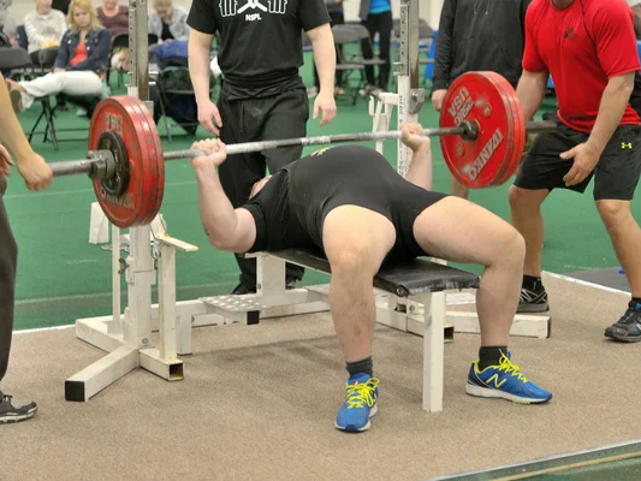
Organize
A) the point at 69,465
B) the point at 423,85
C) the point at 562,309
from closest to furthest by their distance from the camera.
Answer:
the point at 69,465 → the point at 562,309 → the point at 423,85

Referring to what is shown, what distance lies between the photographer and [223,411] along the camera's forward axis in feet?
11.0

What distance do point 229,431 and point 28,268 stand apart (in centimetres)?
226

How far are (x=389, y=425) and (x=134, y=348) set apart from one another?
1028 millimetres

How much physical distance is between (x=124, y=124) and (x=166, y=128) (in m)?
5.66

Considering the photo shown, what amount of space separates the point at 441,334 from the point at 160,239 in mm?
977

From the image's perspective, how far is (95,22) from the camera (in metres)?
9.91

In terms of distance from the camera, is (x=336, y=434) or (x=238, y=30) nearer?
(x=336, y=434)

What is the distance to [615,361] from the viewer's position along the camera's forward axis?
150 inches

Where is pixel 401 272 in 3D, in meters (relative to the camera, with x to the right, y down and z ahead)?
(0.24, 0.10, 3.37)

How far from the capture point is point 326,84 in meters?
4.20

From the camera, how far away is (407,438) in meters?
3.11

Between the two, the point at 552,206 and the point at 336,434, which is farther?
the point at 552,206

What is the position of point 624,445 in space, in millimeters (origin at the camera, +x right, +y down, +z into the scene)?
(833, 562, 3045)

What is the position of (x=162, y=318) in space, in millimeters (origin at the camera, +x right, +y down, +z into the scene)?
(-519, 255, 3679)

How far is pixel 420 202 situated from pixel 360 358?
0.54 m

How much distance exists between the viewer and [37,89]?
338 inches

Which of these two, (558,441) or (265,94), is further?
(265,94)

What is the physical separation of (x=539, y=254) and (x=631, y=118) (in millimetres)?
654

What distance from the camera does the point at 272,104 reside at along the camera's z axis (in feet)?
13.8

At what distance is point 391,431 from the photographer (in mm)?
3174

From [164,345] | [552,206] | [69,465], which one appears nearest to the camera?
[69,465]

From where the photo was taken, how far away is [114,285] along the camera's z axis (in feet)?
13.0
